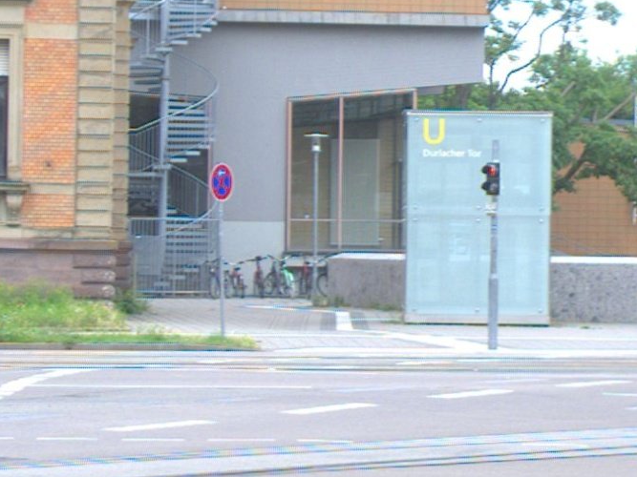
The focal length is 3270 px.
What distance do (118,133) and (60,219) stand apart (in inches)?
76.0

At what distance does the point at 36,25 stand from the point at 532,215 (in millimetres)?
10679

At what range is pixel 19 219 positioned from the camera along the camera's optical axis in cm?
6024

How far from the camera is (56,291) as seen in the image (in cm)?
5894

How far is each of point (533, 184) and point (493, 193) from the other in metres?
0.80

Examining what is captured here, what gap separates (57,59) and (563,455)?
3697 cm

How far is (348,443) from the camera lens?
2529cm

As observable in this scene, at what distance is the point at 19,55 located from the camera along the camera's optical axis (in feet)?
198

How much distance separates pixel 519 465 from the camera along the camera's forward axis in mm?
23129

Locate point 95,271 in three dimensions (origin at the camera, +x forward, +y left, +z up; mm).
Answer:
(60350, 4101, -608)

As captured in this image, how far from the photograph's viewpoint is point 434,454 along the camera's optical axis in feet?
78.4

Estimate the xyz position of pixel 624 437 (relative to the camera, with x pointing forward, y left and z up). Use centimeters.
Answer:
(2684, -249, -161)

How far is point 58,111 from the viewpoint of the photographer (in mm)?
60325

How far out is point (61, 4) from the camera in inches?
2374

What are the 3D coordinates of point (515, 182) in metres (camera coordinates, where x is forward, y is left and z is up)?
(54.00, -3.24, 0.91)

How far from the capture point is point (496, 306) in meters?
64.1
